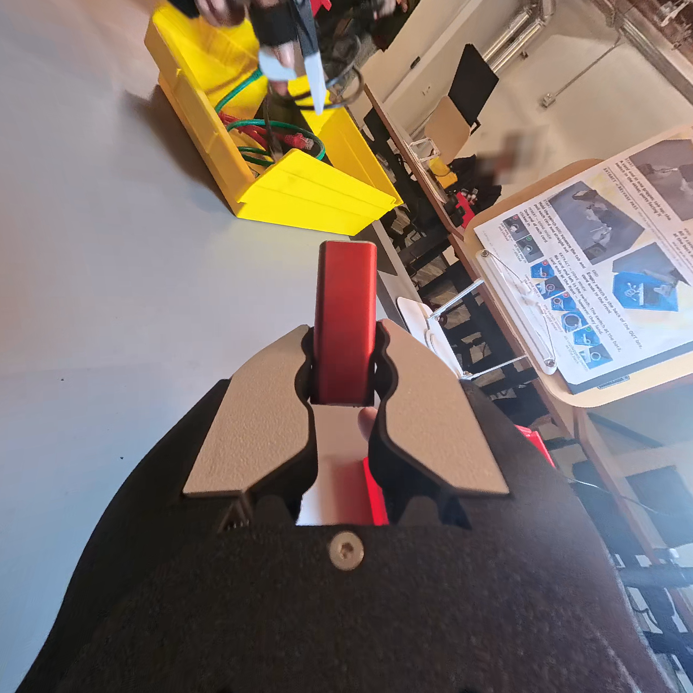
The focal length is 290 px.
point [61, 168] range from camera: 0.205 meters.
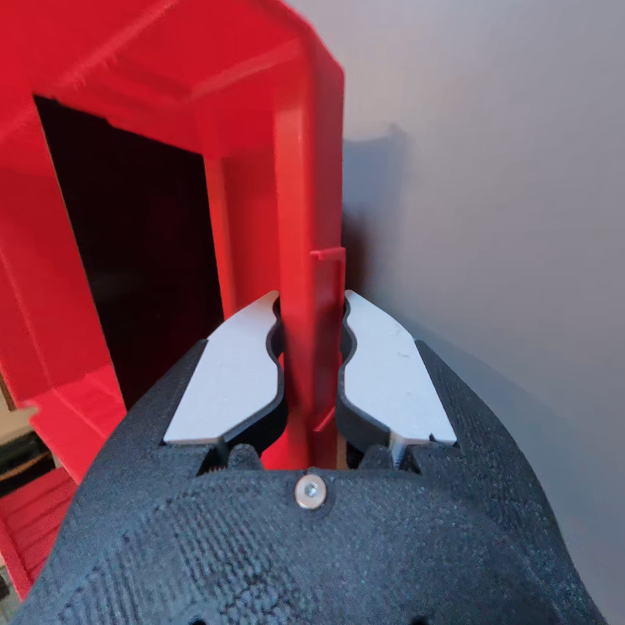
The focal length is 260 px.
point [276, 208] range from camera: 0.137 meters.
